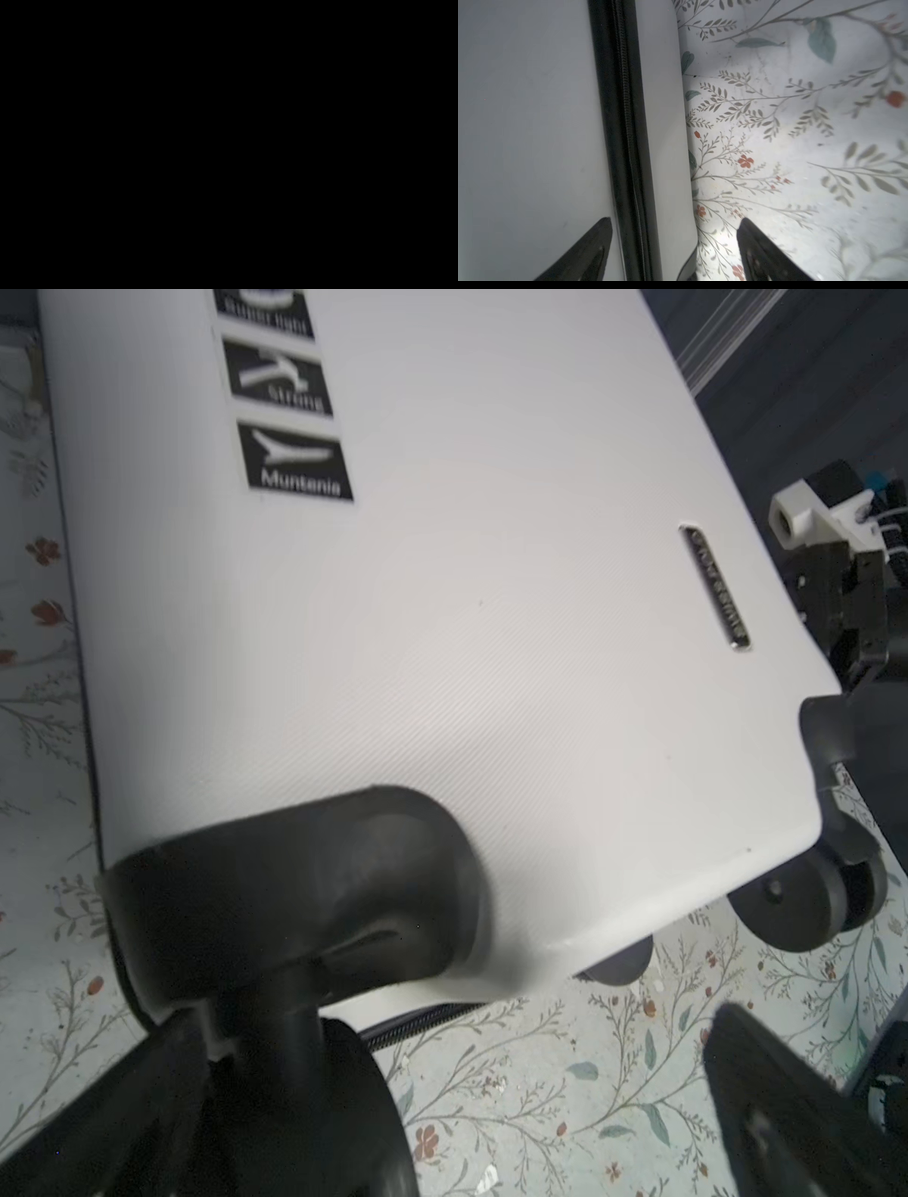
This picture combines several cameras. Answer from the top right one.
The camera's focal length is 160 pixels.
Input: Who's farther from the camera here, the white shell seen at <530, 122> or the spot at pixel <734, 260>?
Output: the spot at pixel <734, 260>
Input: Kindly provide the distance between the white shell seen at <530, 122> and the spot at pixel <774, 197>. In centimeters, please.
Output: approximately 20.0 cm
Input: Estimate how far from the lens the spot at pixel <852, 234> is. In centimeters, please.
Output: approximately 12.4 cm
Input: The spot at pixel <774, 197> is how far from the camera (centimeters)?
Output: approximately 15.6 cm
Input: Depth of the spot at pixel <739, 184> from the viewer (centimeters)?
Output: approximately 17.5 cm
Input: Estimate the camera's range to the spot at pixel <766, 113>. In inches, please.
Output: approximately 6.0 in
